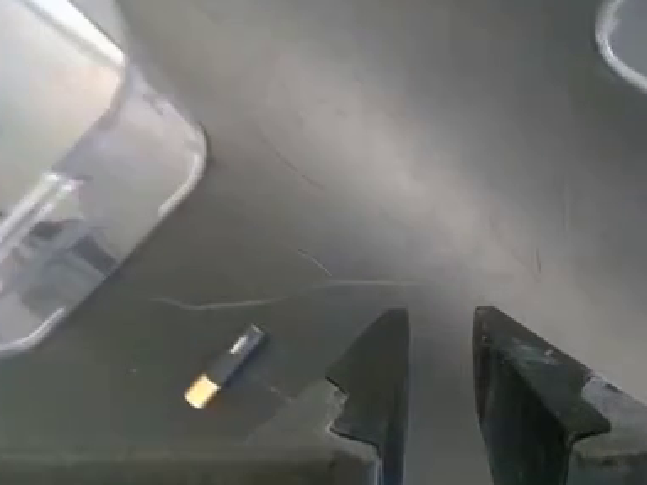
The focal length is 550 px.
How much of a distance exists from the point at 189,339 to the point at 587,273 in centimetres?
18.7

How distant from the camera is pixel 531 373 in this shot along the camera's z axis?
7.2 centimetres

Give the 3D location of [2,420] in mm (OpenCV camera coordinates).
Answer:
(-145, 81, 265)

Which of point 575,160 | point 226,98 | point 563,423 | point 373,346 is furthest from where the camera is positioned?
point 226,98

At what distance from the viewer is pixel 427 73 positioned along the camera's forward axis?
262mm

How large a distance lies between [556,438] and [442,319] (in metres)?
0.192

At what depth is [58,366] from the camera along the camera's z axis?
0.265m

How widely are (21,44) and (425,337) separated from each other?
0.242 metres

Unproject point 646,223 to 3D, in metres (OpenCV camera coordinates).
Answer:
(0.152, -0.009, 0.242)

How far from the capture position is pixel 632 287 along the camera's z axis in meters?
0.240

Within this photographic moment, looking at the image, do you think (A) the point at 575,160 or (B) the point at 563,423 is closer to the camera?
(B) the point at 563,423

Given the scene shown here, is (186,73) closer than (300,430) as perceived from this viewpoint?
No

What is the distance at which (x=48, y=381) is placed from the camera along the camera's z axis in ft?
0.868

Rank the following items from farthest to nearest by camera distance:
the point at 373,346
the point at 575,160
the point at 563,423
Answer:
the point at 575,160
the point at 373,346
the point at 563,423

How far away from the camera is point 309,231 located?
259mm

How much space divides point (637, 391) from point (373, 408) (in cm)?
22.3

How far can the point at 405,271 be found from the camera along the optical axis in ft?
0.827

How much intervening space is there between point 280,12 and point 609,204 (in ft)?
0.607

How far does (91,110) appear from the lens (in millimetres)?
277

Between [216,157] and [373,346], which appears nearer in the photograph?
[373,346]

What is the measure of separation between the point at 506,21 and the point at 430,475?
219 millimetres

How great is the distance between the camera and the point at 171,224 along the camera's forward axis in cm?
26.7

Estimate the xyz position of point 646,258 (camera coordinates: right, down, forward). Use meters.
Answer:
(0.151, 0.007, 0.240)
